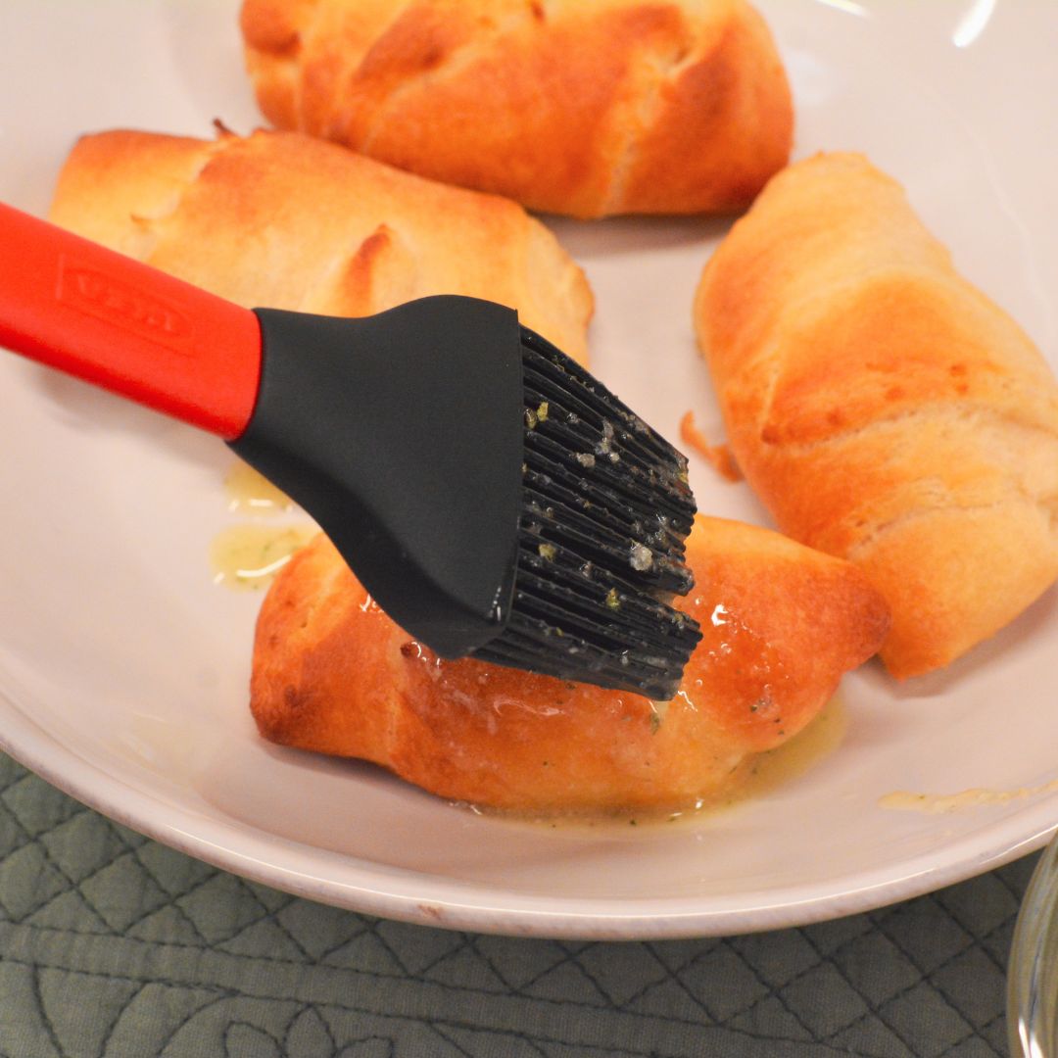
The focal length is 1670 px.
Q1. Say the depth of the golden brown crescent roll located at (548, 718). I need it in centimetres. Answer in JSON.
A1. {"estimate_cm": 25.7}

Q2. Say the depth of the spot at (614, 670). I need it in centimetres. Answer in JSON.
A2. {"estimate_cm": 23.7}

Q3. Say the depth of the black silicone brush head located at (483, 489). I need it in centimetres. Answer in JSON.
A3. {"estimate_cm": 22.6}

